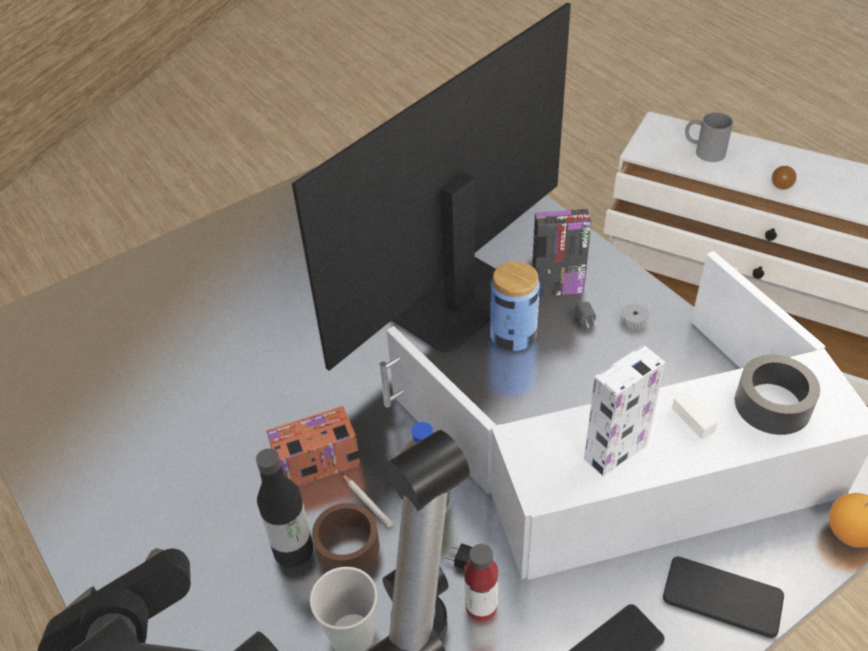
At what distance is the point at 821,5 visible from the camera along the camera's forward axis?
11.992ft

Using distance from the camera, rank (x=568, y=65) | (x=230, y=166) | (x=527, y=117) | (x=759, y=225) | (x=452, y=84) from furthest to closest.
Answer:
(x=568, y=65)
(x=230, y=166)
(x=759, y=225)
(x=527, y=117)
(x=452, y=84)

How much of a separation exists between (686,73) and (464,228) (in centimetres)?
210.5

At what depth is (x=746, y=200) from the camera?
2351 millimetres

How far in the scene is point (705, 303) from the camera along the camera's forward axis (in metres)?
1.613

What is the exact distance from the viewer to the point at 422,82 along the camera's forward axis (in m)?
3.391

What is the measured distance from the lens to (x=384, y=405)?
60.33 inches

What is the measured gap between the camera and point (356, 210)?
137.7 cm

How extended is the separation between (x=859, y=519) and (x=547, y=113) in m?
0.830

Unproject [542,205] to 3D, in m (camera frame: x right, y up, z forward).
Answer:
(0.218, 0.242, 1.912)

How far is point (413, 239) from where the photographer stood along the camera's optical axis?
1.531m

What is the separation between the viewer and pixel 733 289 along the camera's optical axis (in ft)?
5.022

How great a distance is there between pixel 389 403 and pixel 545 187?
21.65 inches

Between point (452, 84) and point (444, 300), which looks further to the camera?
point (444, 300)

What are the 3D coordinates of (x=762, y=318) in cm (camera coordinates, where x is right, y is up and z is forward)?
(51.8, 1.1, 149.4)

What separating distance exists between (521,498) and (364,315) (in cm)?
43.7
